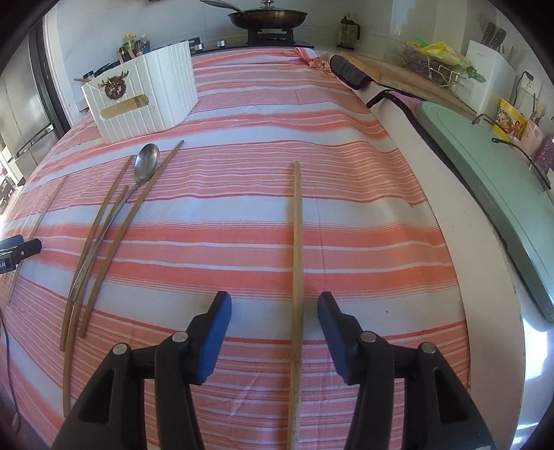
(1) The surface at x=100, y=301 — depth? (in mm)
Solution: approx. 117 mm
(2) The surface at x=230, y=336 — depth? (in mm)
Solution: approx. 110 mm
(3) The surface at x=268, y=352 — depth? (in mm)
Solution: approx. 105 mm
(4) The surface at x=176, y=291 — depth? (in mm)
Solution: approx. 125 mm
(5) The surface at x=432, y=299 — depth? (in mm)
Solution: approx. 109 mm
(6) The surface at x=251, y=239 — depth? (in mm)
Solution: approx. 146 mm
